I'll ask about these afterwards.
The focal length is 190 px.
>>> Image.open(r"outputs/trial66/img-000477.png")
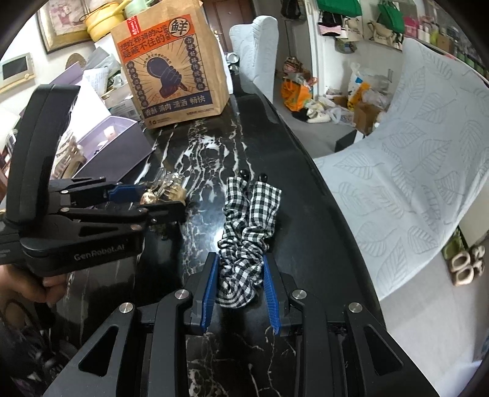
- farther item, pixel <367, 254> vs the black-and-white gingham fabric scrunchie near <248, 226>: Pixel <367, 254>
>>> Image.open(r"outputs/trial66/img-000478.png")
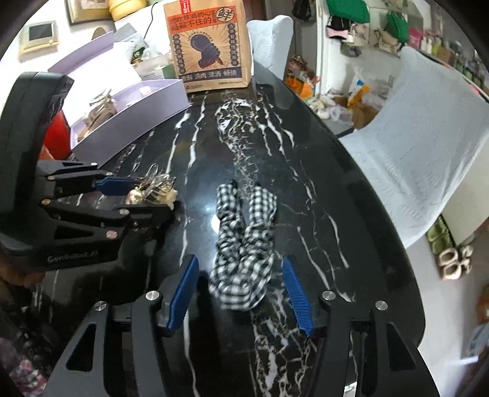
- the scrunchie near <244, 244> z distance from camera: 12.2 centimeters
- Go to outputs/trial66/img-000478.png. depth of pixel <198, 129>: 24.7 centimeters
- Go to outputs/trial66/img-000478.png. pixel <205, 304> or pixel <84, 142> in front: Pixel <205, 304>
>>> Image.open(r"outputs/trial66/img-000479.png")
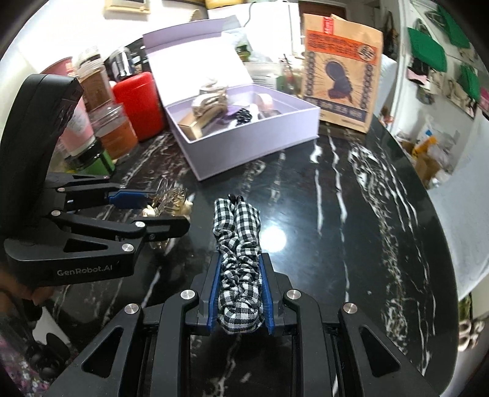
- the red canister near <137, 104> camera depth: 30.5 centimeters
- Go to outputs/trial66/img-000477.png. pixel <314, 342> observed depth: 4.7 centimeters
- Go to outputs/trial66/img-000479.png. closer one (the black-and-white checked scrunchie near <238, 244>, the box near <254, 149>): The black-and-white checked scrunchie
